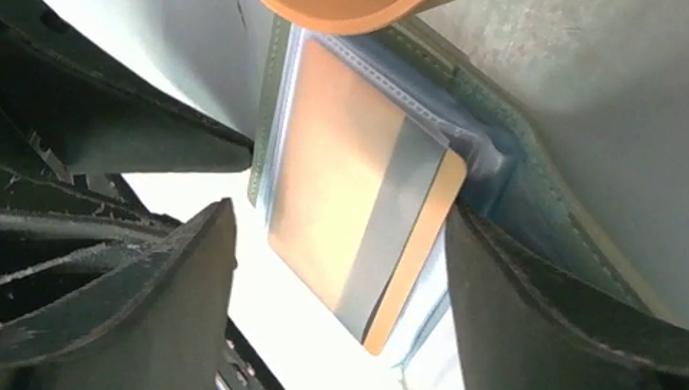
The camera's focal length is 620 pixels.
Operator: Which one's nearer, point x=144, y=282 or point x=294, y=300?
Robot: point x=144, y=282
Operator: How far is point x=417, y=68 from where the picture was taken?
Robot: approximately 14.5 cm
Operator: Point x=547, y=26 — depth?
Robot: approximately 11.9 cm
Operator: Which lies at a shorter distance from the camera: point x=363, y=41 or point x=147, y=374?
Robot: point x=147, y=374
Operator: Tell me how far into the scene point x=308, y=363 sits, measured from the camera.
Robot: approximately 26.7 cm
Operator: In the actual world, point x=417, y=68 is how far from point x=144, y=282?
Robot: approximately 8.1 cm
